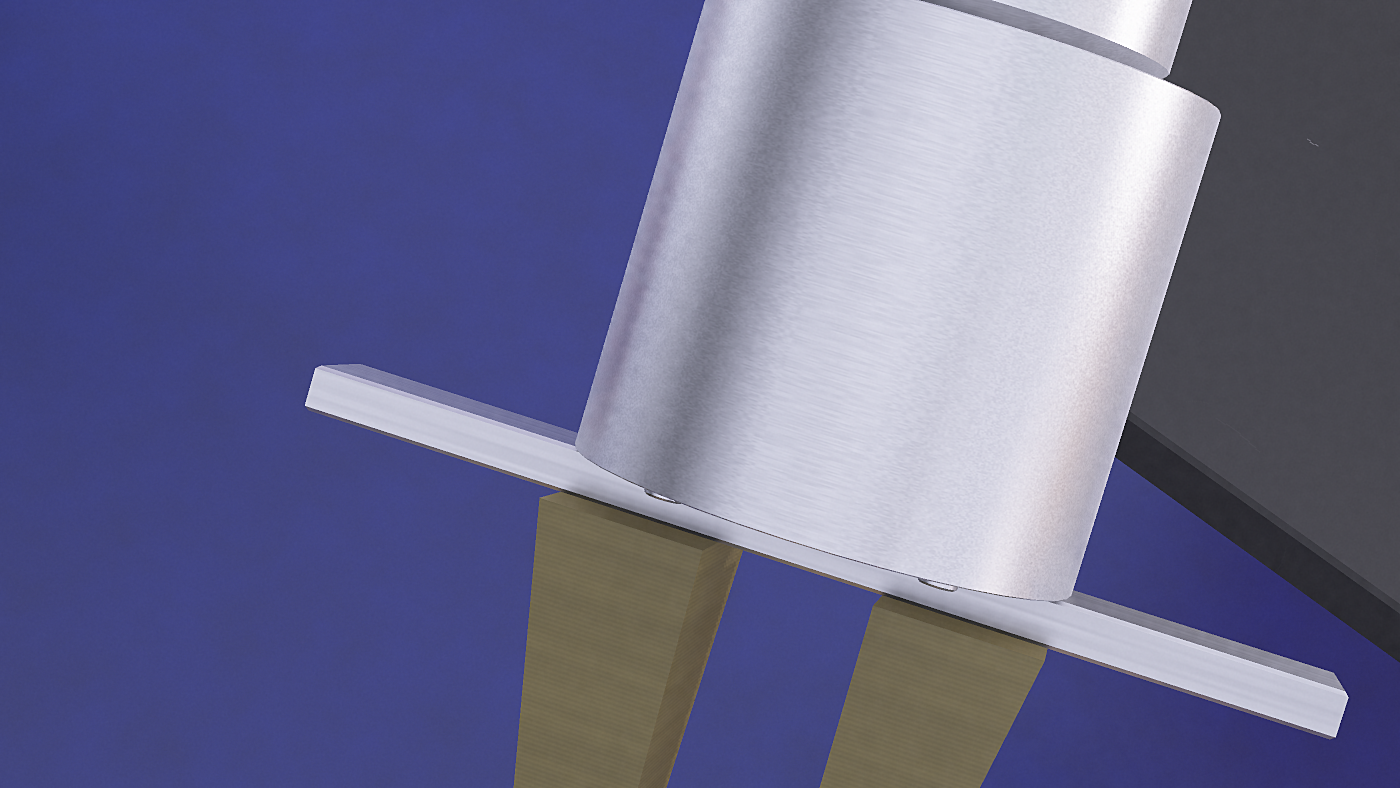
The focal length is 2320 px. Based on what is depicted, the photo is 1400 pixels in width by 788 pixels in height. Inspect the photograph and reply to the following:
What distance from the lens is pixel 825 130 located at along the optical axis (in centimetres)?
25.9

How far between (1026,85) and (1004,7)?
1.2cm

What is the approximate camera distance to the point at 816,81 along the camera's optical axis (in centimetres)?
26.0

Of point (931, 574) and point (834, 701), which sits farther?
point (834, 701)

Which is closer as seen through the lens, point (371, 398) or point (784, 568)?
point (371, 398)

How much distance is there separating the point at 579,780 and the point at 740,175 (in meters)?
0.078

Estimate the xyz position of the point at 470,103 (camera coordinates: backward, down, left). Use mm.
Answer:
(-1992, -250, 197)

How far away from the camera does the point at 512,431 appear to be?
290mm

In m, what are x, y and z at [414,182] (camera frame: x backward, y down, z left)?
(-1.945, -0.177, 0.240)

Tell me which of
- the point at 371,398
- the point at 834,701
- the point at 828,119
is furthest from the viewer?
the point at 834,701

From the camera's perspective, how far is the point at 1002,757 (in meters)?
1.716

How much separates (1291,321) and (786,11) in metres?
0.626

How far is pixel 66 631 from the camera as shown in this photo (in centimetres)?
171.6

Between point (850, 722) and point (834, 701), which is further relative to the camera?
point (834, 701)

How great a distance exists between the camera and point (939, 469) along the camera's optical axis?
0.260 meters

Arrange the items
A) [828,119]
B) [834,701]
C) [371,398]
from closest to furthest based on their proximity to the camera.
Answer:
1. [828,119]
2. [371,398]
3. [834,701]

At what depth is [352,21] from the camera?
2.029 metres

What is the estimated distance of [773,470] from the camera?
260mm

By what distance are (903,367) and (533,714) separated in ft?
0.217

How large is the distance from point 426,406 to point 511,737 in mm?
1431

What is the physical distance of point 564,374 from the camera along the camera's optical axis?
1.859 meters

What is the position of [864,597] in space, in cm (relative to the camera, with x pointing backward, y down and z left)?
(-177.5, 15.6, -12.6)

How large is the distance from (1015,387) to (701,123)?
4.8 cm
